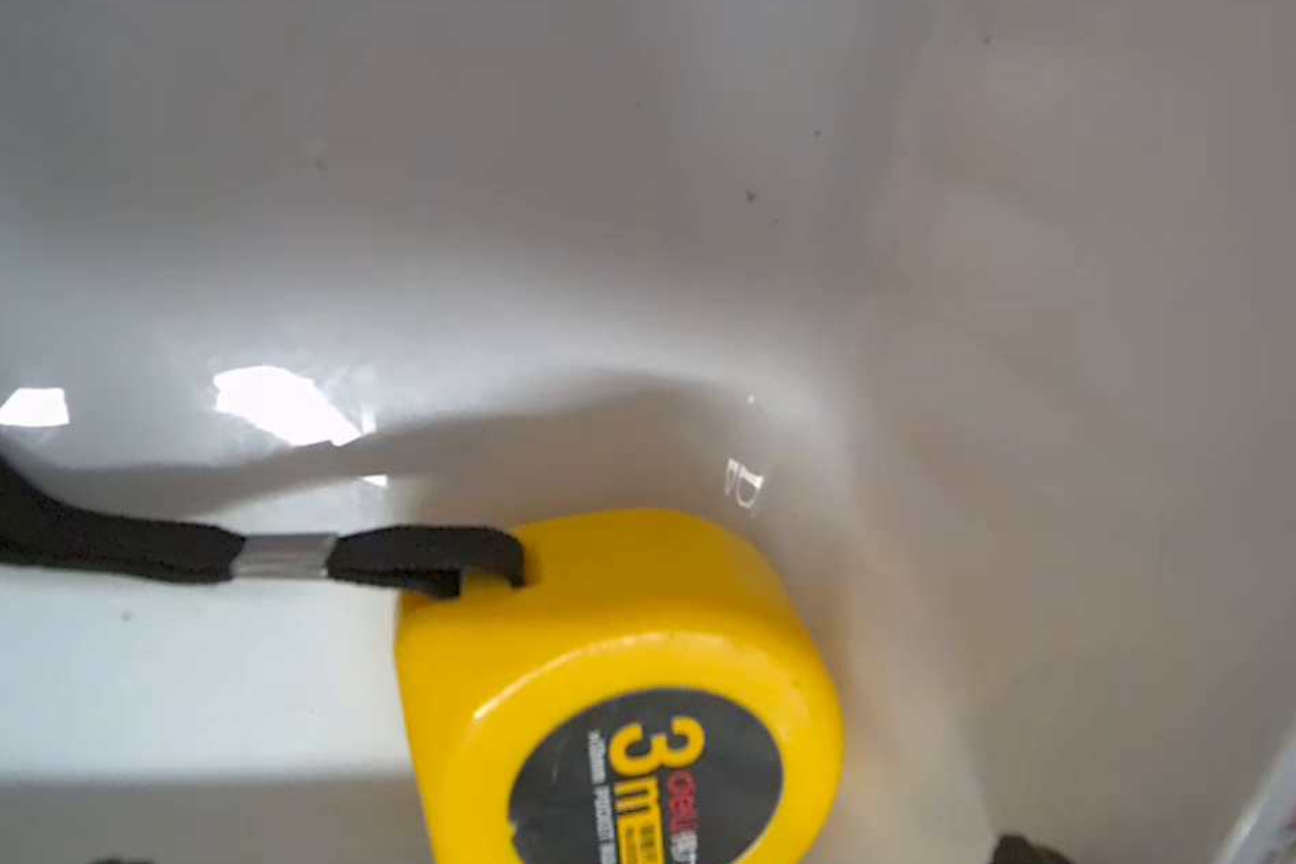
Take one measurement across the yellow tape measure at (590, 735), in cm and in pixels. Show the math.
Real size ≈ 5.0 cm
Edges: (416, 773), (831, 684)
Apparent size = sqrt((831 - 416)^2 + (773 - 684)^2) = 424 px
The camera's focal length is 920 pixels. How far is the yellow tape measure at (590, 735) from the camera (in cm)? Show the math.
Depth = focal length * real size / apparent size = 920 * 5.0 / 424 = 10.8 cm
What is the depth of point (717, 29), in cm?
10.2
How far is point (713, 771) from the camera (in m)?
0.113
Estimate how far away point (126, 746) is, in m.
0.126
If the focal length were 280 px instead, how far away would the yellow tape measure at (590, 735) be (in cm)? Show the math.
Depth = focal length * real size / apparent size = 280 * 5.0 / 424 = 3.3 cm
